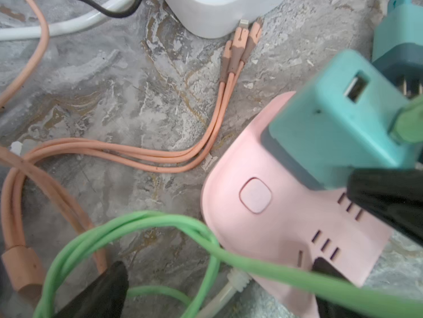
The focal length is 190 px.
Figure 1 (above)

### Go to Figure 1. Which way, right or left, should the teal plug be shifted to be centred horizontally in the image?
left

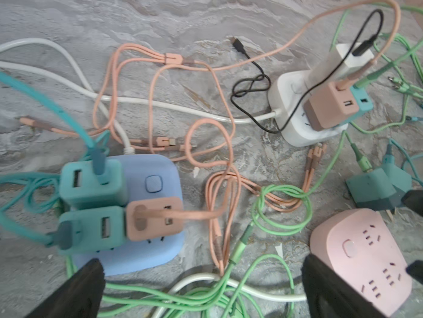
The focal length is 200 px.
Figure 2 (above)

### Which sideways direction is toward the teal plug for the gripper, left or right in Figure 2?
left

